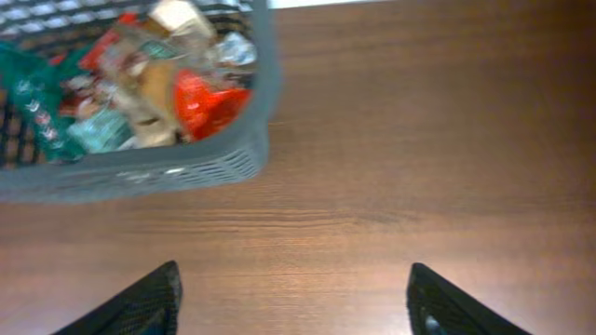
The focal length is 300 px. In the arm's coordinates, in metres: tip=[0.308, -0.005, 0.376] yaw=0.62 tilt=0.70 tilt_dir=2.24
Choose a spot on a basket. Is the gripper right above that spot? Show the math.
Basket: pixel (214, 156)
Where the gripper would land: (306, 256)
Gap right in the image ≈ -0.067 m
Gap up in the image ≈ 0.077 m
Image right, in the arm's axes = (cos(yaw), sin(yaw)) = (cos(0.62), sin(0.62)) = (0.814, 0.581)
Image up, in the arm's axes = (-sin(yaw), cos(yaw)) = (-0.581, 0.814)
Move = gap right × image right + gap up × image up = -0.067 × (0.814, 0.581) + 0.077 × (-0.581, 0.814) = (-0.099, 0.024) m
Target = tip + move = (0.308, -0.005) + (-0.099, 0.024) = (0.209, 0.019) m
Distance to move = √((-0.099)² + 0.024²) = 0.102 m
Lined up (within 0.02 m)? 0.102 ≥ 0.02, so no
